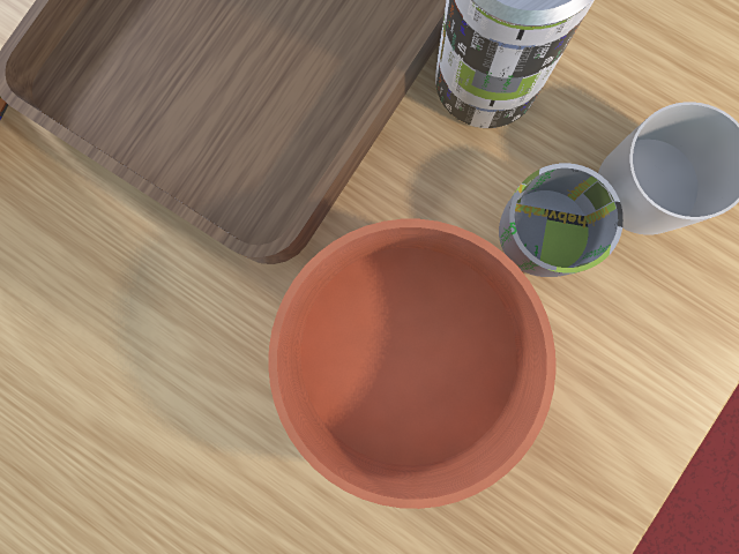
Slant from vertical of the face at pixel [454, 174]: 90°
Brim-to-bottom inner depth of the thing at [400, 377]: 6 centimeters
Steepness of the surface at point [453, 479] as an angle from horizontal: 90°
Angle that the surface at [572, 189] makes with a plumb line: 4°
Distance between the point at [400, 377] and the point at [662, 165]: 21 centimeters
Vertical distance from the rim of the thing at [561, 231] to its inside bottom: 4 centimeters
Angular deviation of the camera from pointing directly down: 7°
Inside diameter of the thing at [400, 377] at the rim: 13 centimeters
